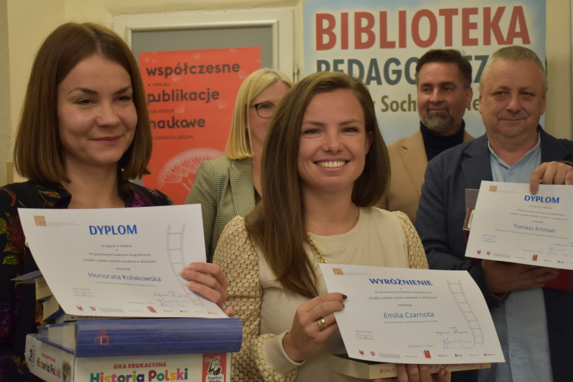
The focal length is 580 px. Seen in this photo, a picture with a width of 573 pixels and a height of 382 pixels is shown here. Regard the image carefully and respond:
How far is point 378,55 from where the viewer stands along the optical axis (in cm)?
385

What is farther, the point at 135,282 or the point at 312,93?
the point at 312,93

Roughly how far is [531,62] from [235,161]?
1.34 metres

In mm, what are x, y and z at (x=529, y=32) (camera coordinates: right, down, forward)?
(1550, -1007, 3732)

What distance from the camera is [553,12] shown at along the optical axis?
150 inches

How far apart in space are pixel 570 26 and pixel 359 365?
328cm

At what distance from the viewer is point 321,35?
3.90 m

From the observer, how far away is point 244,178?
271 cm

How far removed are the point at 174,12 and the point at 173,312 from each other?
3.49 m

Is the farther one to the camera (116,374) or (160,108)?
(160,108)

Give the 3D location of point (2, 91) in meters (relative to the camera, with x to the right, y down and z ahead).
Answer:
(-0.93, -0.33, 1.86)

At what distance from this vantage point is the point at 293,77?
405cm

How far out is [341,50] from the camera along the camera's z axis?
388cm

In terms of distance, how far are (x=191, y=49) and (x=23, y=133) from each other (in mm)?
2900

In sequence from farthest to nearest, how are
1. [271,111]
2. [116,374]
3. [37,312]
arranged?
[271,111], [37,312], [116,374]

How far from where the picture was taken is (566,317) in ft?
6.75

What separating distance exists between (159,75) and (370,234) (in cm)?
291

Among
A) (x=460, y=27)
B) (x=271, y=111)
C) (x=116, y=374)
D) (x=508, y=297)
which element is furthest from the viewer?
(x=460, y=27)

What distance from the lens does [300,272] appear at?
5.10 ft

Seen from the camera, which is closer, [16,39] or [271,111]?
[271,111]

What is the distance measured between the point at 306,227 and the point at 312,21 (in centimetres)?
257

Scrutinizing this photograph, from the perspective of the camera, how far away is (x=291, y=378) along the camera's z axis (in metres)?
1.48

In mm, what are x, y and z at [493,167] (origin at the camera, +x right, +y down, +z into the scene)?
(822, -92, 2314)
